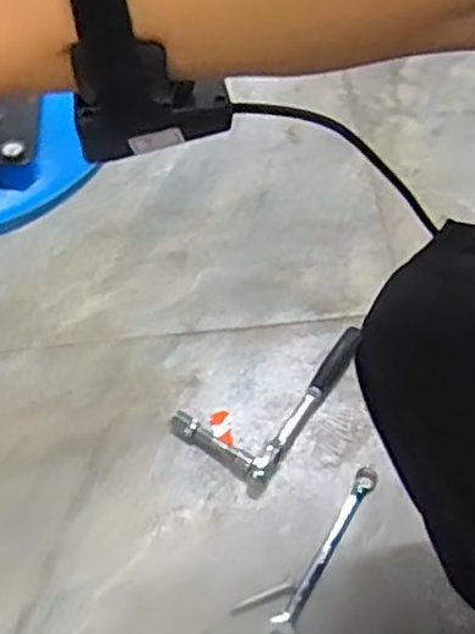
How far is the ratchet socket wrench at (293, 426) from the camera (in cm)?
76.4
